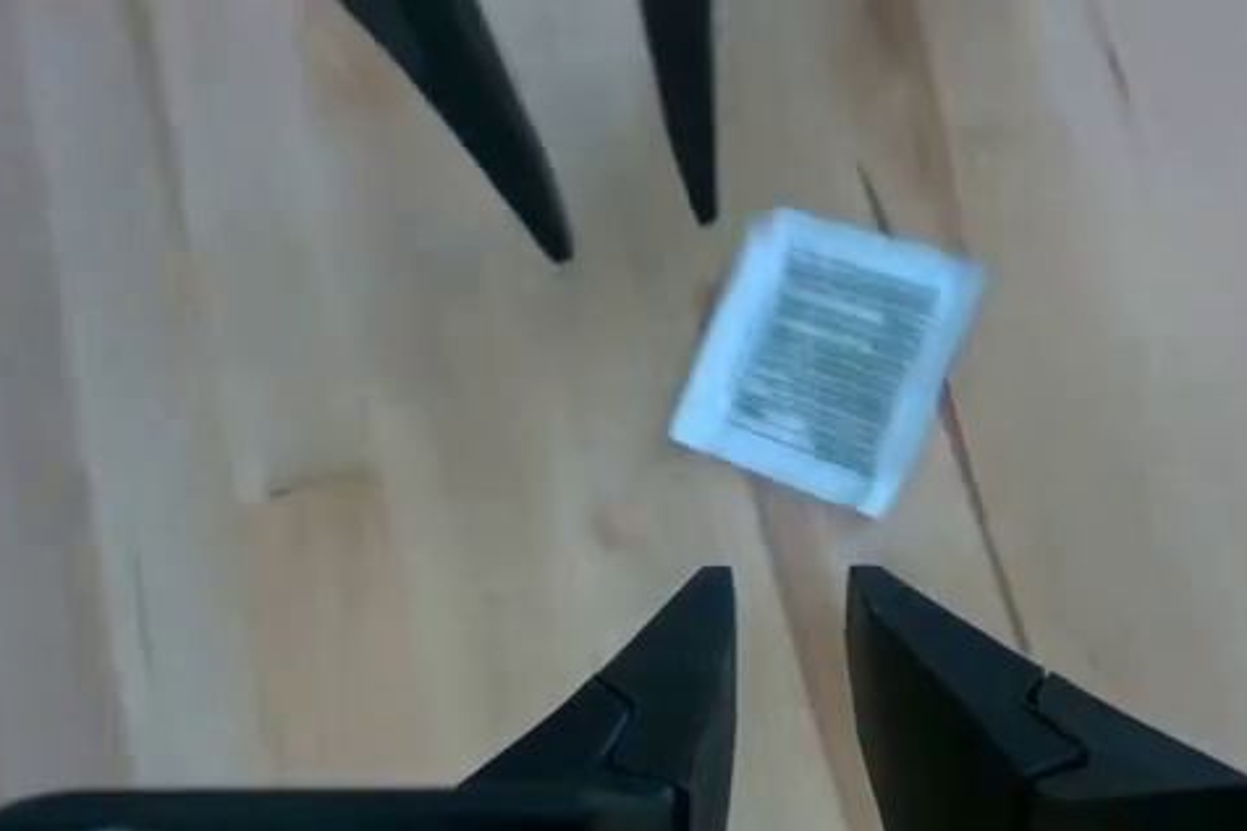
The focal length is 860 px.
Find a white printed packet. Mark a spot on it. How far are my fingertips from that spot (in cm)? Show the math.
Where the fingertips would meet: pixel (811, 615), depth ~ 10.9 cm
White printed packet: pixel (844, 313), depth ~ 18.5 cm
Ahead = object depth - fingertip depth = 18.5 - 10.9 = 7.6 cm
Right of the fingertips ~ 1.5 cm
Down from the fingertips ~ -5.2 cm
Straight-line distance = sqrt(ahead**2 + right**2 + down**2) = sqrt(7.6**2 + 1.5**2 + (-5.2)**2) = 9.3 cm
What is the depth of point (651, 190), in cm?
20.0
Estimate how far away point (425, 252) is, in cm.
21.3
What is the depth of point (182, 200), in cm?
23.5
